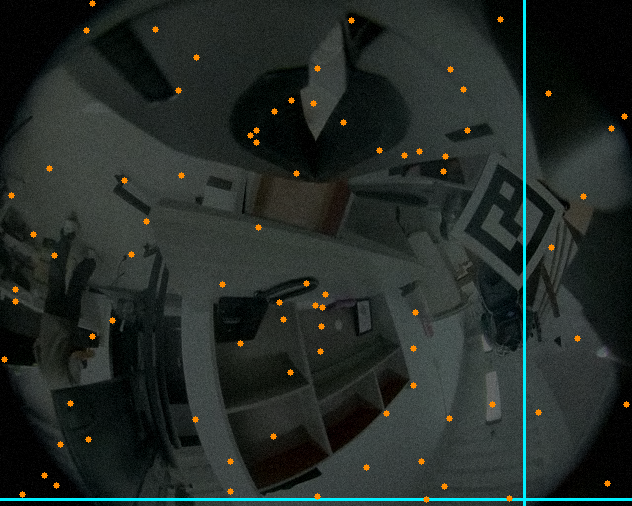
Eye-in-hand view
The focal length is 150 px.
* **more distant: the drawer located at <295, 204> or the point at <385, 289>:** the point at <385, 289>
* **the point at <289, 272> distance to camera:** 26.4 centimeters
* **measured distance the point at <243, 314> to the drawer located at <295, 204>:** 29.5 centimeters
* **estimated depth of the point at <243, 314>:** 34.1 centimeters
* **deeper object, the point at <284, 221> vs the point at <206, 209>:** the point at <284, 221>
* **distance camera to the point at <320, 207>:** 33.5 centimeters
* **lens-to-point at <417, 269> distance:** 51.8 centimeters
